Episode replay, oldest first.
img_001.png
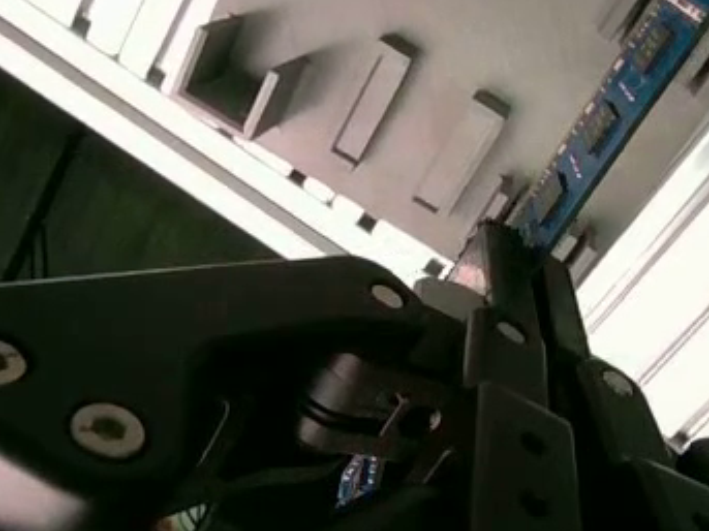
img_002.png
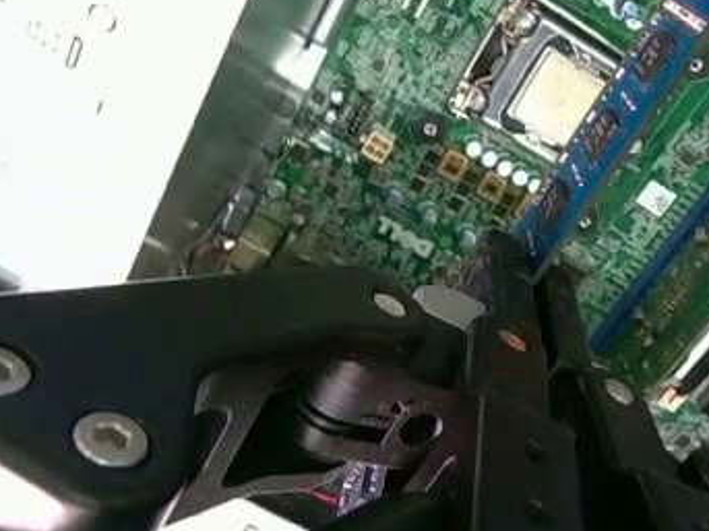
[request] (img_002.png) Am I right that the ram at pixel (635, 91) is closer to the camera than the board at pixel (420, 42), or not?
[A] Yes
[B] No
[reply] A
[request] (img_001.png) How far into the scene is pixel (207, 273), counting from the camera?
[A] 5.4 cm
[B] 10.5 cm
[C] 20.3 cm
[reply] B
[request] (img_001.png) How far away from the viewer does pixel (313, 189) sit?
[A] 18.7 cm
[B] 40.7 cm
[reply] B
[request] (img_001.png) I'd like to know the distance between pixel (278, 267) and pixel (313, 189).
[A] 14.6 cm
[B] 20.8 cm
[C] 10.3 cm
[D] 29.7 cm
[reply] D
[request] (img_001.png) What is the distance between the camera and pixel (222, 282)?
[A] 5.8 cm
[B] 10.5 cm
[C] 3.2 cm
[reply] B
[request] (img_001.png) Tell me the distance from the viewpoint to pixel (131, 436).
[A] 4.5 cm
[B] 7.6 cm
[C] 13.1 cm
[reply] B
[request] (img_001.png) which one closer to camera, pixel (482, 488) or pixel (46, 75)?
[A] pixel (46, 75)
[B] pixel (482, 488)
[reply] B
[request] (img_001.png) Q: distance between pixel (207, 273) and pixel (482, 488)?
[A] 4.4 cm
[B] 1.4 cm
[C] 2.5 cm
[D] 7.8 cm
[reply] A
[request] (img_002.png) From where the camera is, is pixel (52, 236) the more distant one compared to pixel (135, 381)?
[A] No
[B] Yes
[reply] B
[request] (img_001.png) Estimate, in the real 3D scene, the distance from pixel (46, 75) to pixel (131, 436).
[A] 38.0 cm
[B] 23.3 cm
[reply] A
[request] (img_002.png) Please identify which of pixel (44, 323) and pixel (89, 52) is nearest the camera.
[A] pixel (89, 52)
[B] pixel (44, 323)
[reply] B
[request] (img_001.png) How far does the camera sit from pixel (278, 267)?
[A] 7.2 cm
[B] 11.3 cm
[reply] B
